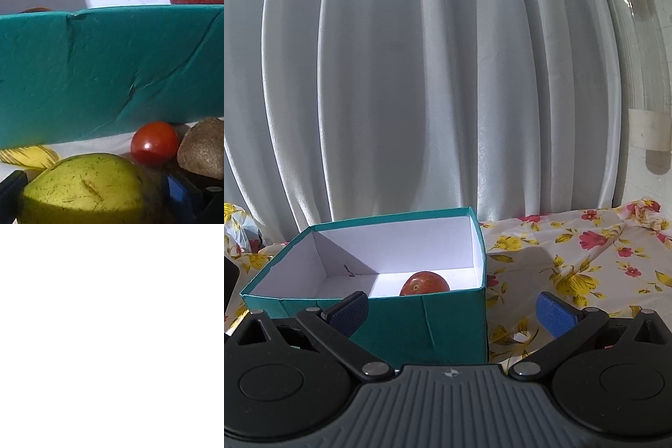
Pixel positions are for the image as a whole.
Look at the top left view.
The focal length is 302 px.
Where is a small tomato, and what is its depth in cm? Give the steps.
Pixel: (154, 144)
Edge pixels: (148, 167), (161, 121)
Apparent size = sqrt((161 - 148)^2 + (167 - 121)^2) = 48 px
Physical size: about 2.6 cm
Depth = focal length * physical size / apparent size = 302 * 2.6 / 48 = 16.4 cm
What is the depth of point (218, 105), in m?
0.170
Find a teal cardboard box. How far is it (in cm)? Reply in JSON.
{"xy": [31, 78], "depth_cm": 10.6}
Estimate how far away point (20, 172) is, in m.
0.130
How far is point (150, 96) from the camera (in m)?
0.139
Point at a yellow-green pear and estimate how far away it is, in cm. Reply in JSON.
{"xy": [91, 201], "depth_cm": 10.4}
